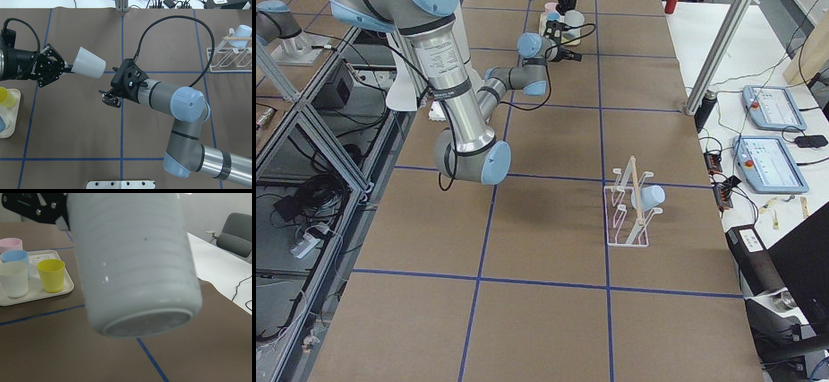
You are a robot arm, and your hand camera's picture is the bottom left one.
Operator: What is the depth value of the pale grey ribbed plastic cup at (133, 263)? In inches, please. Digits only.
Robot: 3.7
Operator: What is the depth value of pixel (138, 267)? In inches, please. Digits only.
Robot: 3.6
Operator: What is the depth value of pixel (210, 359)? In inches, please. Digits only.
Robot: 17.1
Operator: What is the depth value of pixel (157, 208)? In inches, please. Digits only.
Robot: 4.1
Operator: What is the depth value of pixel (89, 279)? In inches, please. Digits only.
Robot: 4.2
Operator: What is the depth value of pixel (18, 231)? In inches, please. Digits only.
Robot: 36.4
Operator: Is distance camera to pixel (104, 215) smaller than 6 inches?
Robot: yep
